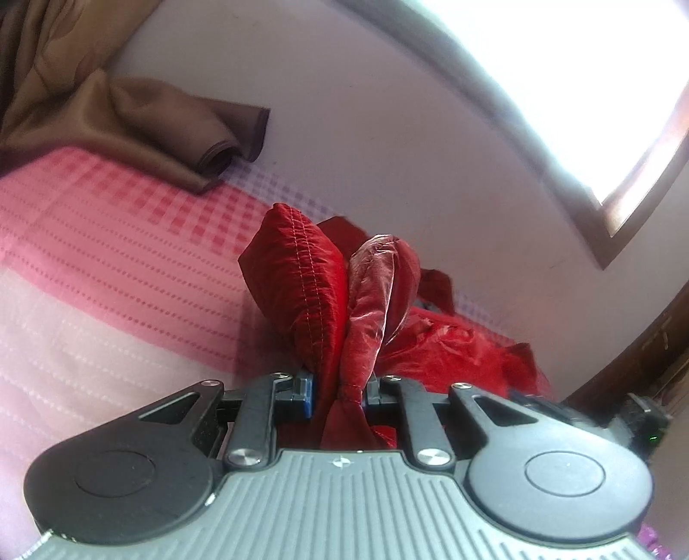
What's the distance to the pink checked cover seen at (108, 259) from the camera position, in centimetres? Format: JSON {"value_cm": 22.4}
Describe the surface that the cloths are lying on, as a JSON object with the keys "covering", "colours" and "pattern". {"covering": "fabric cover", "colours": ["pink", "white"], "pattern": "checks and stripes"}
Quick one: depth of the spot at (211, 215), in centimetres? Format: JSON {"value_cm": 36.1}
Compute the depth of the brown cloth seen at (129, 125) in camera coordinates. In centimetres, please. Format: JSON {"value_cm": 33.8}
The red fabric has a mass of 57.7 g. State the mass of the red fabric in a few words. 57.7 g
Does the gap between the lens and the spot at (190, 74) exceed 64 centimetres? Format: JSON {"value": false}
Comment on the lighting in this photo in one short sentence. Bright light comes from the overexposed window at the upper right, leaving other parts of the scene dimmer.
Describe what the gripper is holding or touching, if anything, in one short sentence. The gripper is pinching a bunched-up piece of shiny red fabric.
